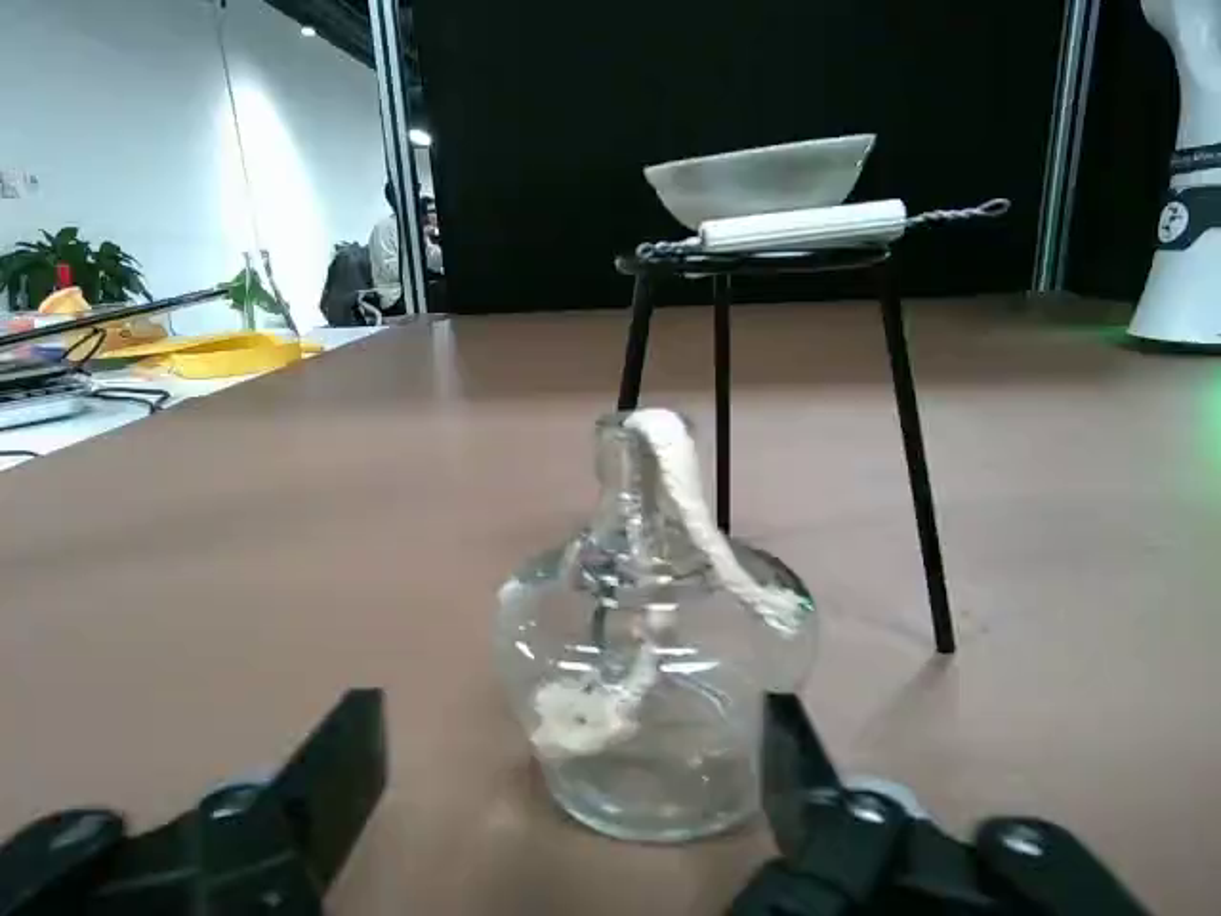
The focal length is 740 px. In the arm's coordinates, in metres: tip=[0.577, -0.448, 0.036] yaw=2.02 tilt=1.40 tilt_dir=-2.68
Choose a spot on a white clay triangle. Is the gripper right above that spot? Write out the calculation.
White clay triangle: at (804, 229)
Where the gripper would land: (574, 708)
Gap right in the picture ≈ 0.063 m
Gap up in the picture ≈ 0.070 m
Picture right, in the arm's axes = (cos(yaw), sin(yaw)) = (cos(2.02), sin(2.02)) = (-0.434, 0.901)
Picture up, in the arm's axes = (-sin(yaw), cos(yaw)) = (-0.901, -0.434)
Move = gap right × picture right + gap up × picture up = 0.063 × (-0.434, 0.901) + 0.070 × (-0.901, -0.434) = (-0.090, 0.026) m
New position = tip + move = (0.577, -0.448) + (-0.090, 0.026) = (0.487, -0.422) m
Distance to move = √((-0.090)² + 0.026²) = 0.094 m
Lined up (within 0.02 m)? 0.094 ≥ 0.02, so no
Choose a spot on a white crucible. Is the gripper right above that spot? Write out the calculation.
White crucible: at (760, 176)
Where the gripper would land: (574, 708)
Gap right in the picture ≈ 0.052 m
Gap up in the picture ≈ 0.071 m
Picture right, in the arm's axes = (cos(yaw), sin(yaw)) = (cos(2.02), sin(2.02)) = (-0.434, 0.901)
Picture up, in the arm's axes = (-sin(yaw), cos(yaw)) = (-0.901, -0.434)
Move = gap right × picture right + gap up × picture up = 0.052 × (-0.434, 0.901) + 0.071 × (-0.901, -0.434) = (-0.087, 0.016) m
New position = tip + move = (0.577, -0.448) + (-0.087, 0.016) = (0.490, -0.432) m
Distance to move = √((-0.087)² + 0.016²) = 0.088 m
Lined up (within 0.02 m)? 0.088 ≥ 0.02, so no
